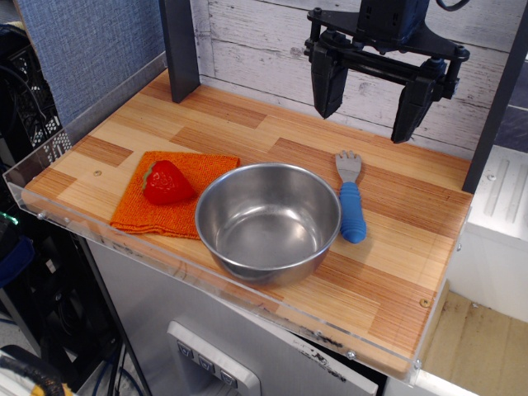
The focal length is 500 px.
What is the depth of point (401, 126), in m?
0.32
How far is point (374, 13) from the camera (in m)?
0.29
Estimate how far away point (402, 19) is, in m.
0.28
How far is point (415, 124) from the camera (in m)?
0.31
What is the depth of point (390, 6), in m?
0.28
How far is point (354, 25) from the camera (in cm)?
30.9
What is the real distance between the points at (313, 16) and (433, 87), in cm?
8.7
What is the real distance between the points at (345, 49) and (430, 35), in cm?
5.3
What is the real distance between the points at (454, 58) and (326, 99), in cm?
8.7
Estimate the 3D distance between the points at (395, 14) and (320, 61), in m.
0.06
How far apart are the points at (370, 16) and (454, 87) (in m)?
0.07
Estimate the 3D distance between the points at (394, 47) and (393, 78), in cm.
2.4
